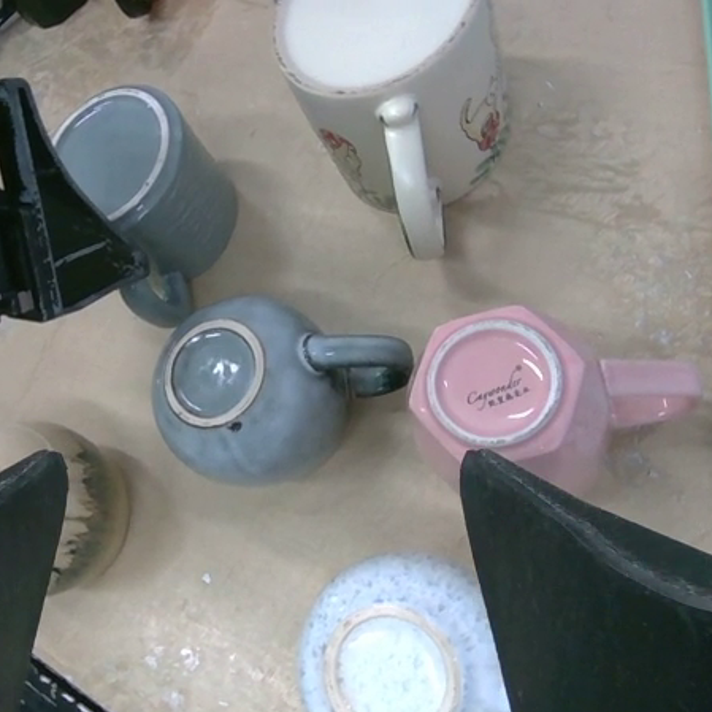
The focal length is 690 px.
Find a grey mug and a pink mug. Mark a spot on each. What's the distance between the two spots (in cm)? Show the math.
Grey mug: at (141, 170), depth: about 37.9 cm
Pink mug: at (516, 392), depth: about 24.4 cm
Difference in the image plane: about 20.0 cm
Depth difference = 37.9 - 24.4 = 13.5 cm
Distance = sqrt(difference in the image plane^2 + depth difference^2) = sqrt(20.0^2 + 13.5^2) = 24.1 cm
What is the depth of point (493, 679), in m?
0.252
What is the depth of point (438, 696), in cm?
25.1
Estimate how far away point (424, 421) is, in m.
0.256
